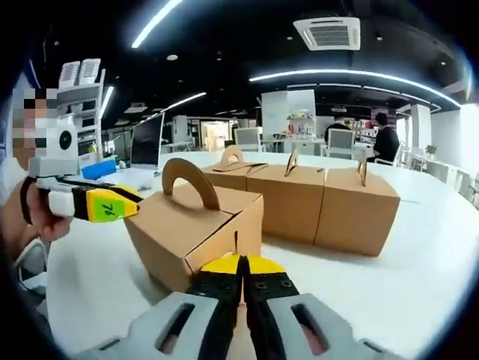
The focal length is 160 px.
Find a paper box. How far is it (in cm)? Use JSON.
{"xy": [292, 189], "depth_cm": 17.9}
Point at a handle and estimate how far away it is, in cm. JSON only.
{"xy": [177, 168], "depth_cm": 11.1}
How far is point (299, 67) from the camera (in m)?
2.73
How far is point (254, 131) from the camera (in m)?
2.62
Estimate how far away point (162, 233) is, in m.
0.09
